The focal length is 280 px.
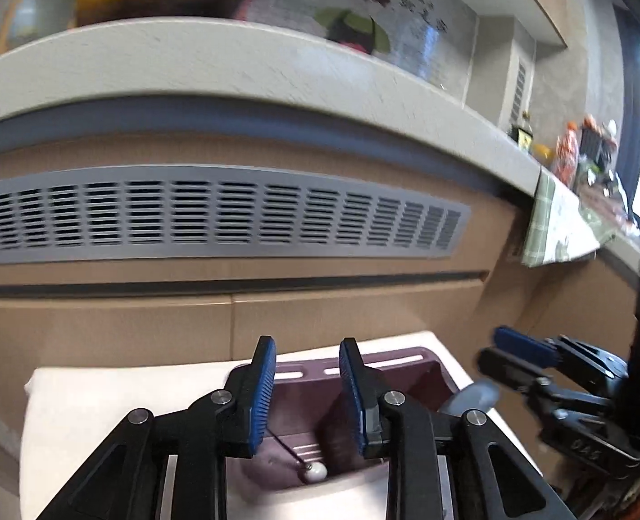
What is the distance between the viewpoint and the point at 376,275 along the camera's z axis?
1.103ft

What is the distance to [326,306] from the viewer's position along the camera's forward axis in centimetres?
31.5

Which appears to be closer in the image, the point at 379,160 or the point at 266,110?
the point at 266,110

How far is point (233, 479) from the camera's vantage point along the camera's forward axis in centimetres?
17.9

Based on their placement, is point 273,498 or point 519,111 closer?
point 273,498

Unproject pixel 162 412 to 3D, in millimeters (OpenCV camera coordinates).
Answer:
(-156, 152, 214)

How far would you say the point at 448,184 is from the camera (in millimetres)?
292

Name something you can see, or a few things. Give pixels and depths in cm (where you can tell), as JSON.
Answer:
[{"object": "white table", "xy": [124, 400], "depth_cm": 20.7}, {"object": "long grey vent grille", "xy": [215, 214], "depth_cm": 20.8}, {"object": "maroon plastic utensil holder", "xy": [394, 367], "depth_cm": 21.4}, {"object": "blue-grey spoon bowl", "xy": [471, 397]}, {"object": "dark wooden handle", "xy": [286, 447], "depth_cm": 21.7}]

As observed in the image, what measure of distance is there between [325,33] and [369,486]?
954 millimetres

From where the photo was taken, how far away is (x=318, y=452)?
0.22m

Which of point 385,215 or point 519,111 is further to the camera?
point 519,111

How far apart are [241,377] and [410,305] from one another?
13.18 inches

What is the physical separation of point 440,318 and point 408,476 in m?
0.44

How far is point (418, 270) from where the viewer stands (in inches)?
13.63

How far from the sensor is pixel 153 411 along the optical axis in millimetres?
212

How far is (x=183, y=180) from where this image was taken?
18.4 cm

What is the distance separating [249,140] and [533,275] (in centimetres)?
75.5

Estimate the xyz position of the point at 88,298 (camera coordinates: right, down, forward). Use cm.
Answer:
(-22.3, 3.5, 19.8)
